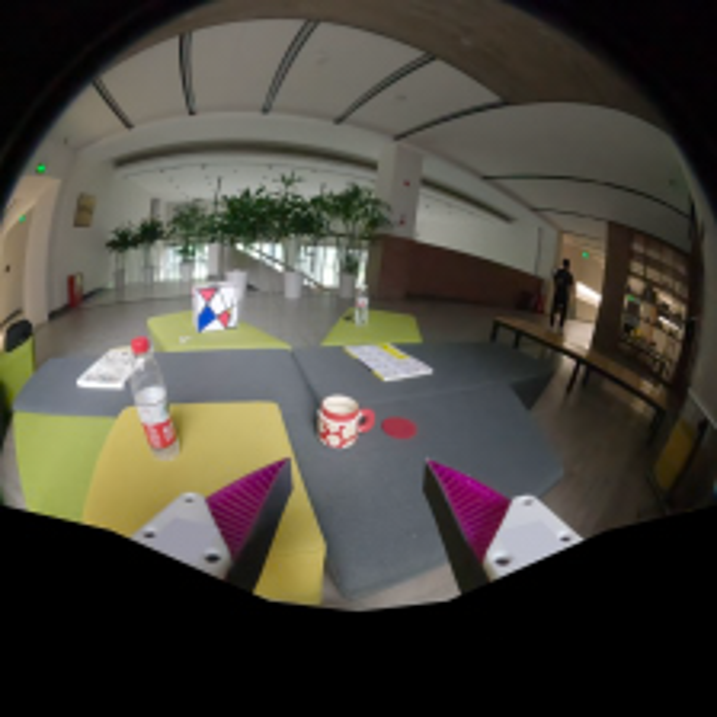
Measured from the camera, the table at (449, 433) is 692 mm away.
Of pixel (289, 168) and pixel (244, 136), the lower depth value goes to pixel (244, 136).
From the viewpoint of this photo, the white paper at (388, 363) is 1086 mm away.
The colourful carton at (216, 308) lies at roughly 1185 mm from the camera.
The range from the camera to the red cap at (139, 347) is 330 mm.
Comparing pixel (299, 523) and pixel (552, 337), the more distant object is pixel (552, 337).
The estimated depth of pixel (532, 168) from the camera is 3281 mm.
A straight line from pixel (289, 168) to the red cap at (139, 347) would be 7276 mm long.
